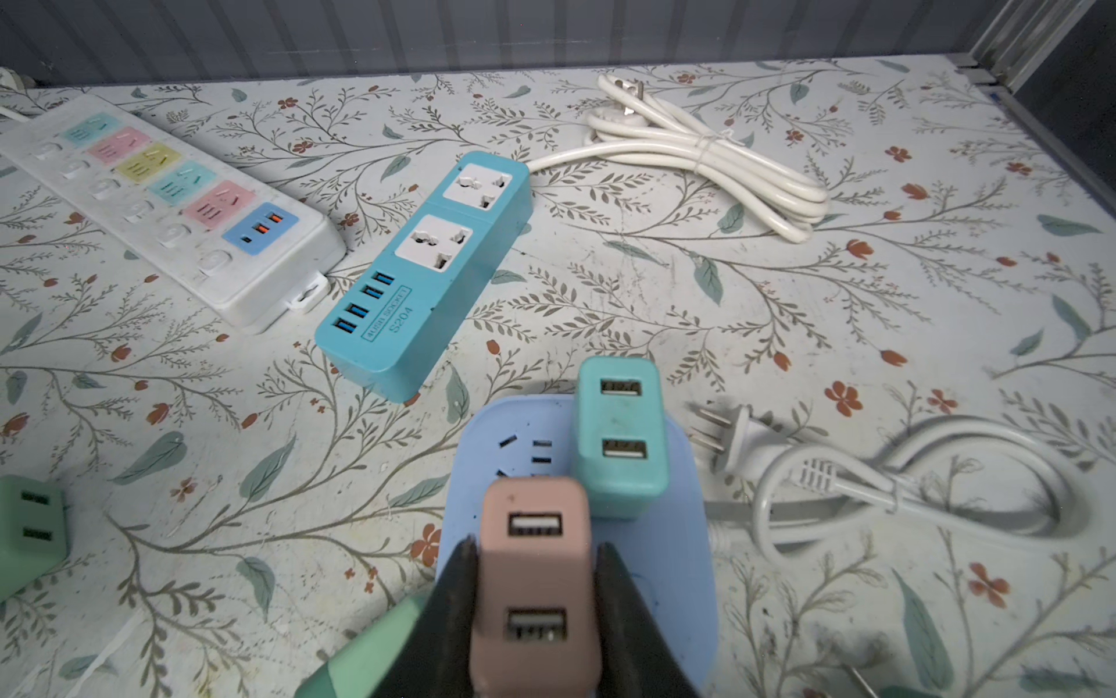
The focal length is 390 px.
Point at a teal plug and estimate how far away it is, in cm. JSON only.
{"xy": [619, 441], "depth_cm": 11.4}
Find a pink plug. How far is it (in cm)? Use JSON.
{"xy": [535, 574], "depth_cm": 8.0}
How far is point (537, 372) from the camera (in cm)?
21.1
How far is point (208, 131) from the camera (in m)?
0.35
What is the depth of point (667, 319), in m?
0.22
